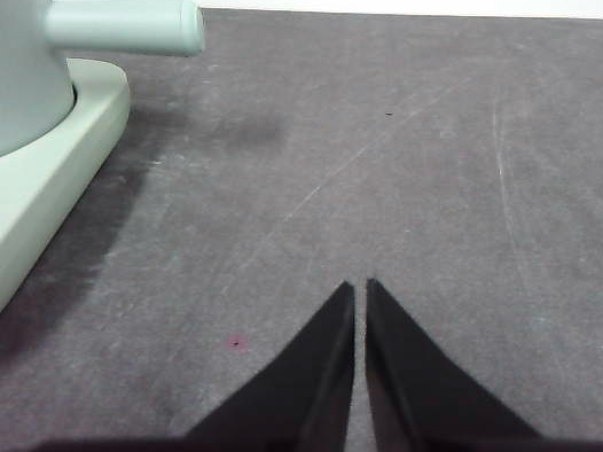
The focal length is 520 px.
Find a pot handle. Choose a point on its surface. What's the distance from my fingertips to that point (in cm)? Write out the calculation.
Where the fingertips would meet: pixel (361, 299), depth ≈ 12.3 cm
Pot handle: pixel (158, 26), depth ≈ 28.2 cm
Ahead = object depth - fingertip depth = 28.2 - 12.3 = 15.9 cm
Right of the fingertips ≈ -10.9 cm
Down from the fingertips ≈ -11.0 cm
Total distance = √(ahead² + right² + down²) = √(15.9² + (-10.9)² + (-11.0)²) = 22.2 cm
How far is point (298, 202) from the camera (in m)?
0.342
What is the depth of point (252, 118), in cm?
43.7
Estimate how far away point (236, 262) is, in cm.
29.3
